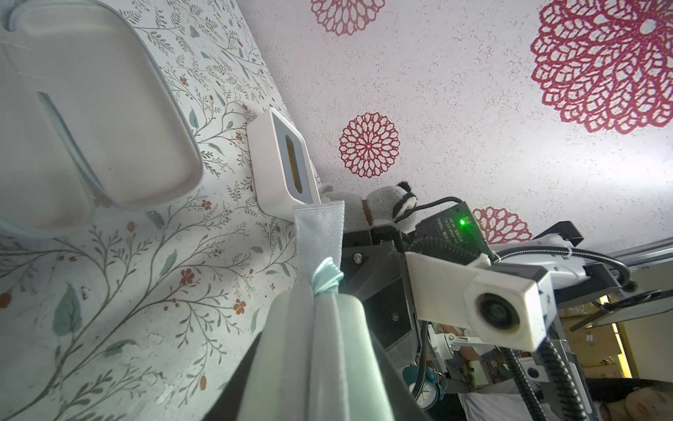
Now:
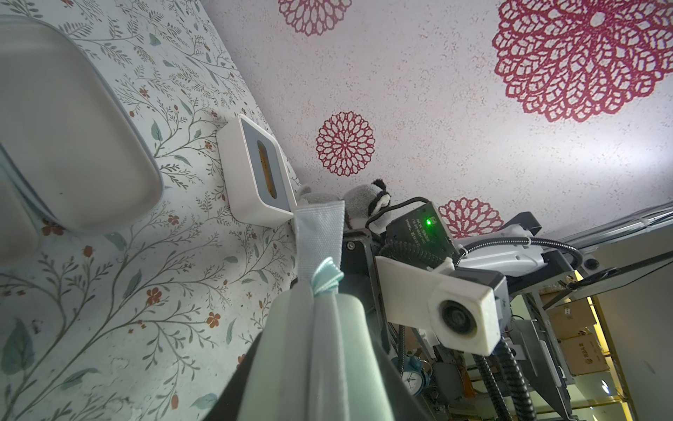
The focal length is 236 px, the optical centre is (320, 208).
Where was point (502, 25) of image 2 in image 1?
[542, 30]
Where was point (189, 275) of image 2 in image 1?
[219, 260]
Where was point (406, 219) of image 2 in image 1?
[438, 218]
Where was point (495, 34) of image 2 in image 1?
[534, 38]
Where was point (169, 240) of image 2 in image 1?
[202, 224]
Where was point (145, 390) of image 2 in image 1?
[177, 367]
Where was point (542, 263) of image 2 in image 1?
[583, 276]
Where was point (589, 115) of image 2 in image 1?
[634, 127]
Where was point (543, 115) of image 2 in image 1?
[582, 125]
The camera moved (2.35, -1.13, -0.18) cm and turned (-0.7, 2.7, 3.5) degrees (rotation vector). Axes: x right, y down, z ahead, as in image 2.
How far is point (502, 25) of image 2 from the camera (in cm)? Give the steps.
In image 1: (542, 30)
Lens distortion: small, but non-square pixels can throw off triangulation
Depth ≈ 52.1 cm
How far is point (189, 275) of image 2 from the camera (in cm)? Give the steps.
In image 1: (219, 260)
Lens distortion: small
Corrected for the turn = (219, 260) rotated by (0.7, -2.7, -3.5) degrees = (209, 265)
Disparity in x = 209 - 189 = 20 px
Pixels from centre = 209 - 320 = -111 px
Depth = (focal length · move right - pixels from centre · move ahead) / disparity = (236 · 2.35 - (-111) · (-0.18)) / 20 = (554.6 - 19.98) / 20 = 534.62 / 20 = 26.7 cm
